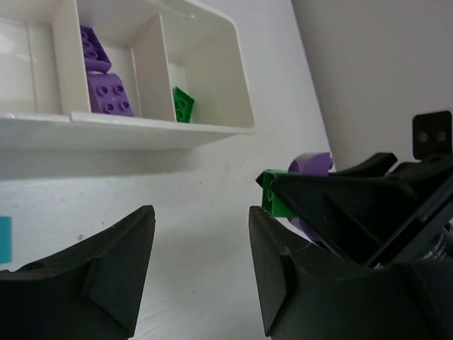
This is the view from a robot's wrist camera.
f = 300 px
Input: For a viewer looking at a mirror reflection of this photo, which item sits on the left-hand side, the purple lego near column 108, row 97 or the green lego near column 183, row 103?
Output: the green lego
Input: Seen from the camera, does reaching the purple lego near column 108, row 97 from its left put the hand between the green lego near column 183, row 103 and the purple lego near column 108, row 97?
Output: no
